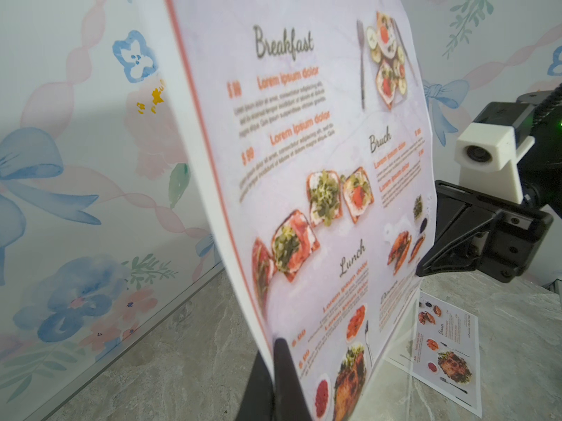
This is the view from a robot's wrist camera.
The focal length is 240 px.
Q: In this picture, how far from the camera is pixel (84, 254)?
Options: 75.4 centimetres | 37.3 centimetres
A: 37.3 centimetres
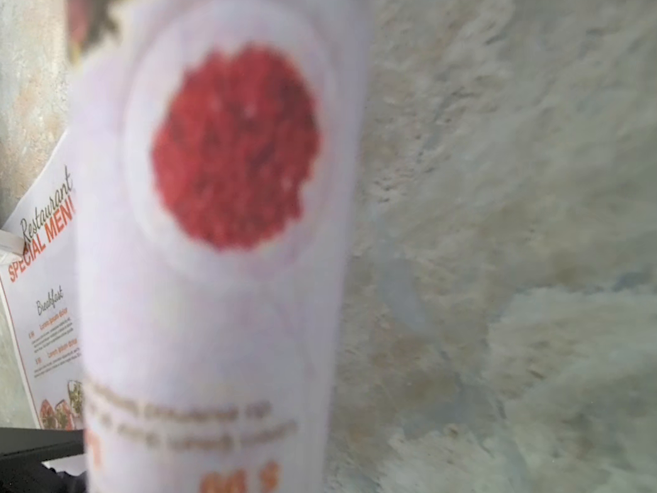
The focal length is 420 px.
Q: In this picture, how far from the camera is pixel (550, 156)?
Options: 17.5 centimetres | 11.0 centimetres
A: 11.0 centimetres
